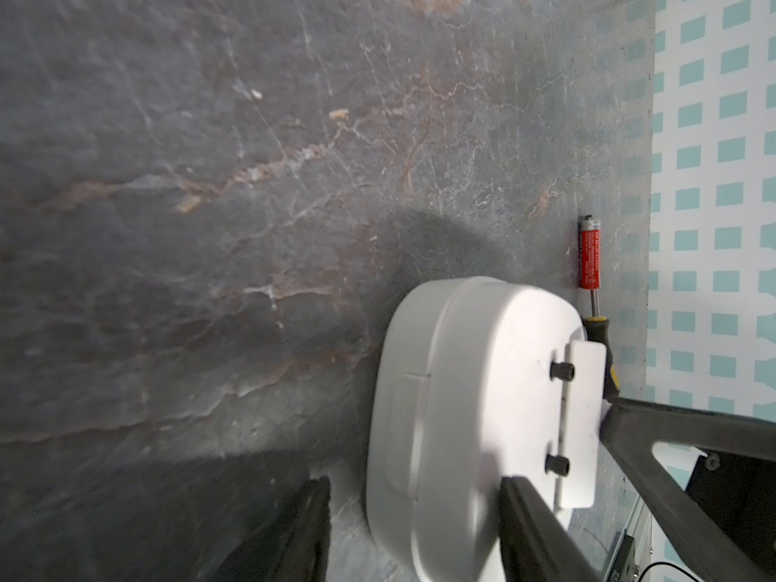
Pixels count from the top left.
**Question:** Along the gripper's pointing direction, how far is the fingertip plane from the screwdriver at pixel (588, 251)?
(a) 1.4 in
(b) 7.5 in
(c) 4.3 in
(d) 2.4 in
**Answer:** b

**Question:** Does the screwdriver at pixel (588, 251) lie left or right of the jaws?
(a) right
(b) left
**Answer:** a

